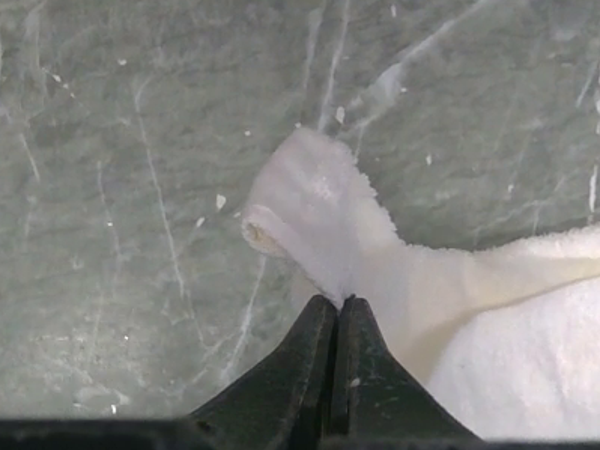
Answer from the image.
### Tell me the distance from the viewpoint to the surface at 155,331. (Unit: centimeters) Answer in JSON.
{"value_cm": 31}

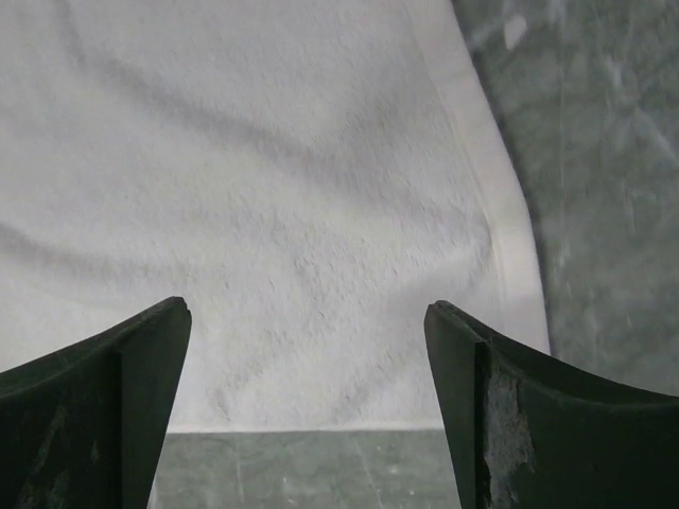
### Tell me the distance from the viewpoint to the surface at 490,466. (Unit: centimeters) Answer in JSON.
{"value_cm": 9}

